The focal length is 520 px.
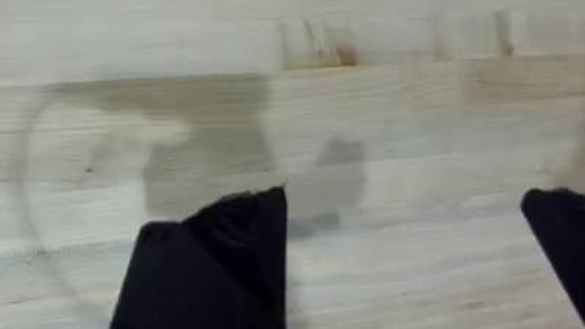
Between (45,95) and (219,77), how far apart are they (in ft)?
0.482

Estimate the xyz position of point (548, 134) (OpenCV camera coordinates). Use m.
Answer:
(0.265, -0.031, 0.547)

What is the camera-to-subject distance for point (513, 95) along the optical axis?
0.535 meters

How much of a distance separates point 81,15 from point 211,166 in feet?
0.552

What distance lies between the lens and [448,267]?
533 mm

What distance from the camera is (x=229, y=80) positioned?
0.471 meters

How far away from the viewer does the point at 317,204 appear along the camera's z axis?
1.634 ft

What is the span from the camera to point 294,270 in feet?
1.631

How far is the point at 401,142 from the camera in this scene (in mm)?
512

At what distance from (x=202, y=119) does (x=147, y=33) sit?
8.6 cm

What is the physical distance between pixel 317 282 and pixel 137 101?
236mm

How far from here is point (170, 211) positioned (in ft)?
1.540

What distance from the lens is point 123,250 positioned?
18.18 inches

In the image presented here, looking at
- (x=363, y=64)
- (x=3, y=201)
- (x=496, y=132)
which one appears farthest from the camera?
(x=496, y=132)

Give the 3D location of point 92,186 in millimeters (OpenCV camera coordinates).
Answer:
(-173, 19, 452)

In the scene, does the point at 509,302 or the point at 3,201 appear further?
the point at 509,302

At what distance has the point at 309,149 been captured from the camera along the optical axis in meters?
0.492

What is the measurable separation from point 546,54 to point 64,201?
1.597 ft

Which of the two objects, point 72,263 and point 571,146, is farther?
point 571,146

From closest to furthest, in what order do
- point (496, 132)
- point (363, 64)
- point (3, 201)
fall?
point (3, 201), point (363, 64), point (496, 132)

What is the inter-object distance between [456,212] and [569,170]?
0.448 feet

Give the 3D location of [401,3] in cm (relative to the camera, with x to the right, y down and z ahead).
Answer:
(10.4, -15.3, 50.1)

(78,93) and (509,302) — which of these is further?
(509,302)
